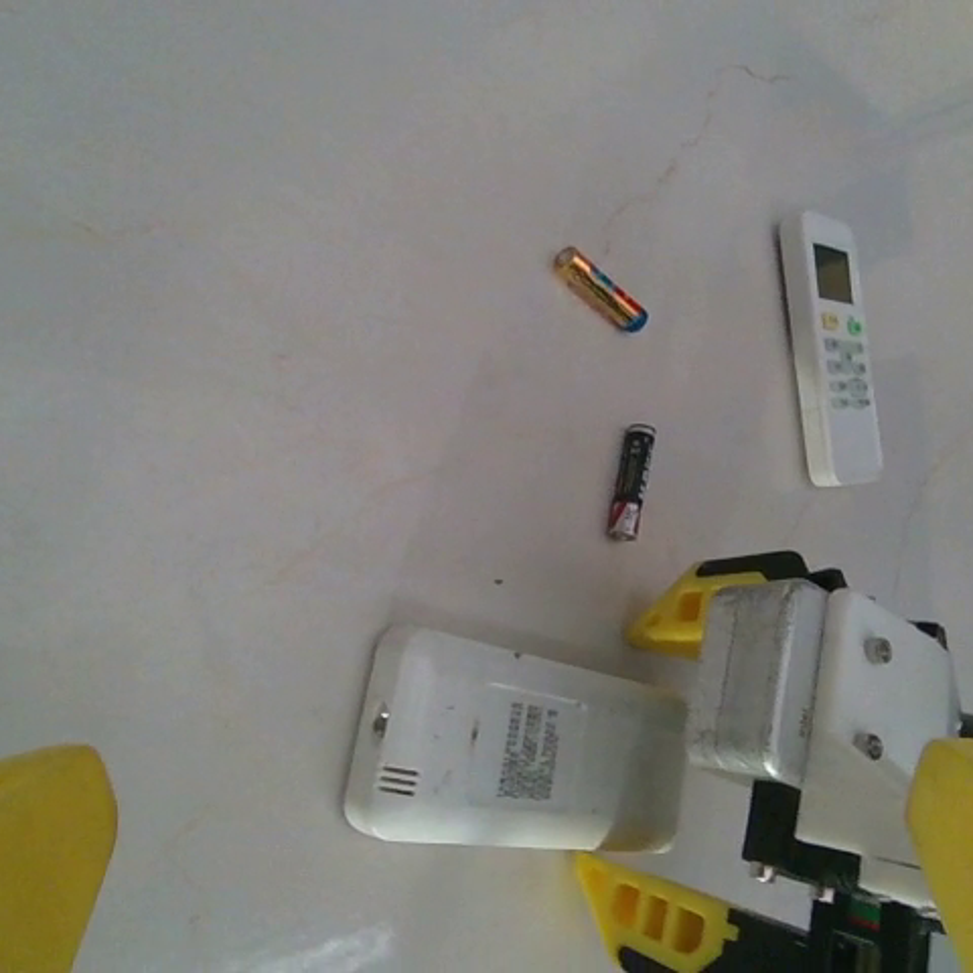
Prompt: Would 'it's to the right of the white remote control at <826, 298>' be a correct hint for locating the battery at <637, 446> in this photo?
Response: no

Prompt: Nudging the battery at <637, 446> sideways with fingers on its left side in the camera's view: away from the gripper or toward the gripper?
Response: away from the gripper

